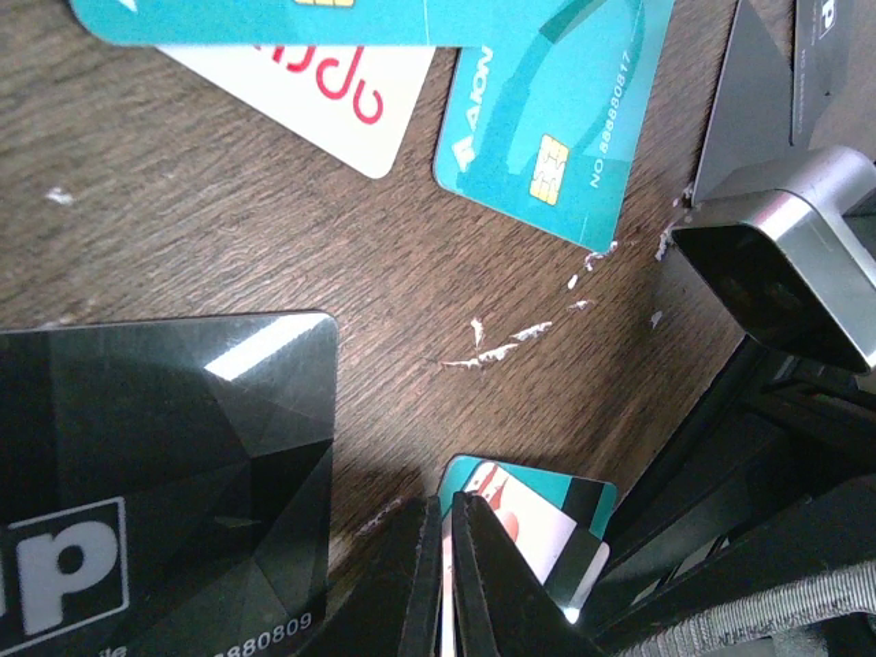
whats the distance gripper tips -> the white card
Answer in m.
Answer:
about 0.071 meters
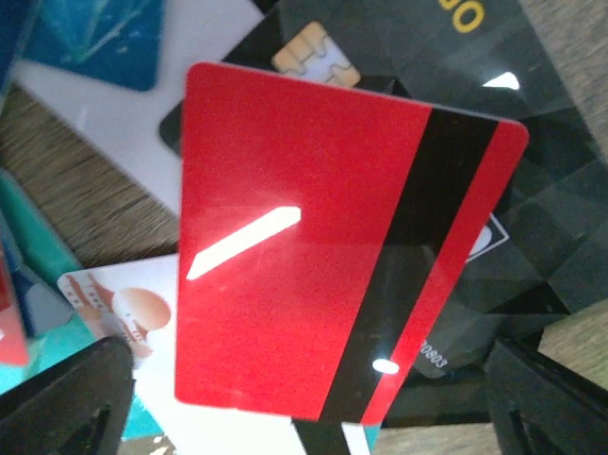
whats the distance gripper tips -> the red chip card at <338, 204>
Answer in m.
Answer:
about 0.043 meters
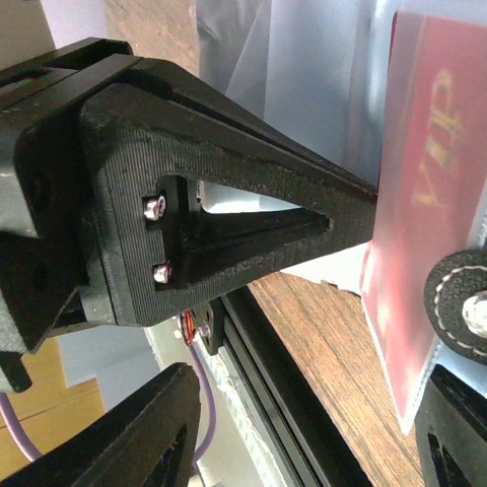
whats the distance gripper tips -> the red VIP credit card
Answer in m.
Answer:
about 0.074 meters
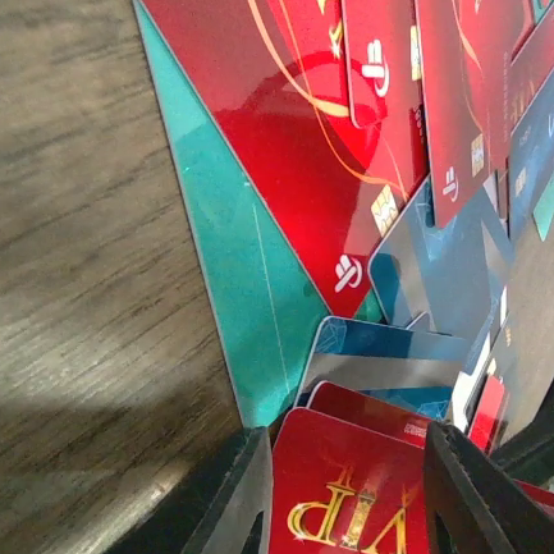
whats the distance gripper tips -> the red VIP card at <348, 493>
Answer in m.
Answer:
about 0.018 meters
